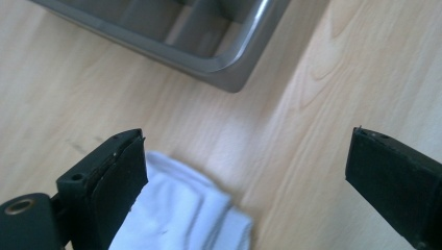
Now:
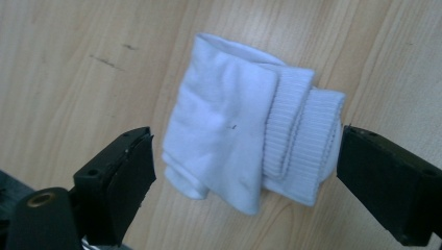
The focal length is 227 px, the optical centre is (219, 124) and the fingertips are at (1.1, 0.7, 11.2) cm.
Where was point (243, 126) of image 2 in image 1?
[172, 232]
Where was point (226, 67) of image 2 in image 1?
[162, 185]
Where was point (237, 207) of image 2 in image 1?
out of view
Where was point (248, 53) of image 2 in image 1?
[183, 172]
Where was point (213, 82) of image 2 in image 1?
[151, 195]
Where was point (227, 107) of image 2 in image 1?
[161, 216]
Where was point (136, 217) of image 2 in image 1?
out of view
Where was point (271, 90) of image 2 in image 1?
[195, 209]
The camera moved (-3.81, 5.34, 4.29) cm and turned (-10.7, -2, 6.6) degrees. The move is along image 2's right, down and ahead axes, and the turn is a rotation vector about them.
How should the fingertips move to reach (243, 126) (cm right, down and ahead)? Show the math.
Same point in image 1: (172, 232)
Lens distortion: small
Without the rotation = (172, 232) rotated by (10.7, 2, -6.6) degrees = (193, 187)
Parallax in y = 187 - 126 = 61 px
Pixels from centre = 187 - 124 = 63 px
Depth = (focal length × move down - pixels from centre × move ahead) / parallax = (227 × 5.34 - 63 × 4.29) / 61 = (1212.18 - 270.27) / 61 = 941.91 / 61 = 15.4 cm
Right of the camera = (x - centre x) × depth / focal length = (243 - 219) × 15.4 / 227 = 1.6 cm
Down from the camera = (y - centre y) × depth / focal length = (126 - 124) × 15.4 / 227 = 0.1 cm
Offset = (right, down, depth) - fingertips = (1.6, 0.1, 15.4) - (1.1, 0.7, 11.2) = (0.5, -0.6, 4.2) cm
Would closing now pinch that exact spot? no
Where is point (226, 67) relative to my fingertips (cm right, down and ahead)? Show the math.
Same point in image 1: (162, 185)
Lens distortion: small
Without the rotation = (162, 185) rotated by (10.7, 2, -6.6) degrees = (177, 146)
Parallax in y = 146 - 67 = 79 px
Pixels from centre = 146 - 124 = 22 px
Depth = (focal length × move down - pixels from centre × move ahead) / parallax = (227 × 5.34 - 22 × 4.29) / 79 = (1212.18 - 94.38) / 79 = 1117.8 / 79 = 14.1 cm
Right of the camera = (x - centre x) × depth / focal length = (226 - 219) × 14.1 / 227 = 0.4 cm
Down from the camera = (y - centre y) × depth / focal length = (67 - 124) × 14.1 / 227 = -3.5 cm
Offset = (right, down, depth) - fingertips = (0.4, -3.5, 14.1) - (1.1, 0.7, 11.2) = (-0.7, -4.2, 2.9) cm
Would closing now pinch that exact spot? no
